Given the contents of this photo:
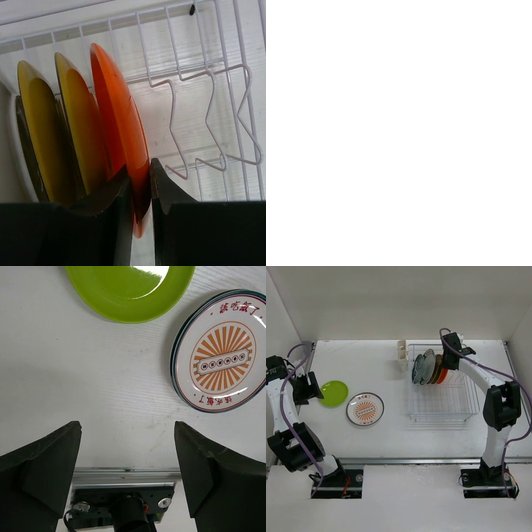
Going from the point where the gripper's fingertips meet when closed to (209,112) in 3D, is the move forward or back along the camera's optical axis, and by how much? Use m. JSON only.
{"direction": "forward", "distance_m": 0.099}

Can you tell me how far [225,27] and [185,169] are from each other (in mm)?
168

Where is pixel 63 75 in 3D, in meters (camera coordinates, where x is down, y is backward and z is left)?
(-0.035, -0.138, 0.043)

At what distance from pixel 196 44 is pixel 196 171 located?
14.7cm

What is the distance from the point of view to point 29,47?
0.252 m

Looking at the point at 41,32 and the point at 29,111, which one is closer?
the point at 29,111

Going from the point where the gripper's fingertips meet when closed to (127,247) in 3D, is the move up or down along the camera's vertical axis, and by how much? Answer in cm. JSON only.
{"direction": "down", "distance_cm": 3.2}

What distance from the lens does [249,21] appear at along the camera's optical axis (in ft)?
0.761

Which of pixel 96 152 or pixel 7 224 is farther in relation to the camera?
pixel 96 152

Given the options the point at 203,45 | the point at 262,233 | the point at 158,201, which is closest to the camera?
the point at 262,233

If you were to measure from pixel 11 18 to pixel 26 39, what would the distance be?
0.026m

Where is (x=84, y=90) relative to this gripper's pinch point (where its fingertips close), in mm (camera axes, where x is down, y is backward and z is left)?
(-48, 4, 39)

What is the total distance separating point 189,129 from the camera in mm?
253

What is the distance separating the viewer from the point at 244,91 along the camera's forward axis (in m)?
0.243

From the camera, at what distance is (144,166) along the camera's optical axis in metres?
0.121

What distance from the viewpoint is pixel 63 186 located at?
0.134m

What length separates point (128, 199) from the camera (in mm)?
103

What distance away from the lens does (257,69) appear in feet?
0.782

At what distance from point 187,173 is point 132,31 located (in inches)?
6.91

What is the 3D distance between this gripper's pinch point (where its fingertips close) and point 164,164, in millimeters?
117

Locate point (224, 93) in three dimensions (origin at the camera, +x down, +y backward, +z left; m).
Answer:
(-0.045, -0.244, -0.105)

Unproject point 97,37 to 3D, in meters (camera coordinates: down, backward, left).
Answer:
(-0.105, -0.245, 0.039)

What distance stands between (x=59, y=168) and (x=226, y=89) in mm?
200

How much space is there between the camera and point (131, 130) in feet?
0.396

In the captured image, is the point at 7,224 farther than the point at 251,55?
No

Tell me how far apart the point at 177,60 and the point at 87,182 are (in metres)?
0.175

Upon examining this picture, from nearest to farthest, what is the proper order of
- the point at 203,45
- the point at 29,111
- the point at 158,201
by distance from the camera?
the point at 158,201
the point at 29,111
the point at 203,45
